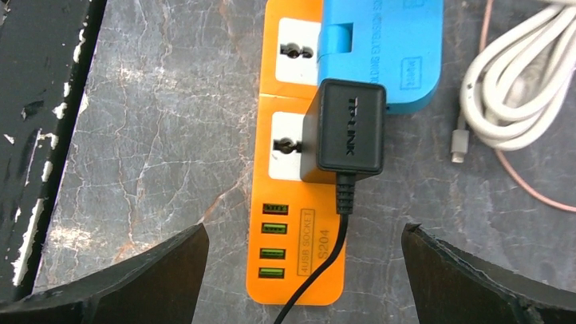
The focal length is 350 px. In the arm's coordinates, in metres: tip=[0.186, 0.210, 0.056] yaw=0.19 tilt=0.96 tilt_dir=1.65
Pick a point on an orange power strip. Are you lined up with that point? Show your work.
Orange power strip: at (293, 217)
Where the gripper would land if lowered straight down: (298, 229)
Offset right in the picture ≈ -0.002 m
Offset up in the picture ≈ 0.006 m
Picture right, in the arm's axes = (cos(yaw), sin(yaw)) = (cos(0.19), sin(0.19)) = (0.982, 0.189)
Picture up, in the arm's axes = (-sin(yaw), cos(yaw)) = (-0.189, 0.982)
Move = offset right * picture right + offset up * picture up = -0.002 * (0.982, 0.189) + 0.006 * (-0.189, 0.982) = (-0.003, 0.006) m
Target = tip + move = (0.186, 0.210) + (-0.003, 0.006) = (0.183, 0.216) m
Distance to move = sqrt((-0.003)^2 + 0.006^2) = 0.007 m
Lined up (within 0.02 m)? 0.007 < 0.02, so yes
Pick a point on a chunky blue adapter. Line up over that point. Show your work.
Chunky blue adapter: at (380, 33)
Where the gripper would land if lowered straight down: (298, 229)
Offset right in the picture ≈ 0.034 m
Offset up in the picture ≈ 0.089 m
Picture right, in the arm's axes = (cos(yaw), sin(yaw)) = (cos(0.19), sin(0.19)) = (0.982, 0.189)
Picture up, in the arm's axes = (-sin(yaw), cos(yaw)) = (-0.189, 0.982)
Move = offset right * picture right + offset up * picture up = 0.034 * (0.982, 0.189) + 0.089 * (-0.189, 0.982) = (0.017, 0.094) m
Target = tip + move = (0.186, 0.210) + (0.017, 0.094) = (0.203, 0.304) m
Distance to move = sqrt(0.017^2 + 0.094^2) = 0.096 m
Lined up to begin with (within 0.02 m)? 0.096 >= 0.02, so no
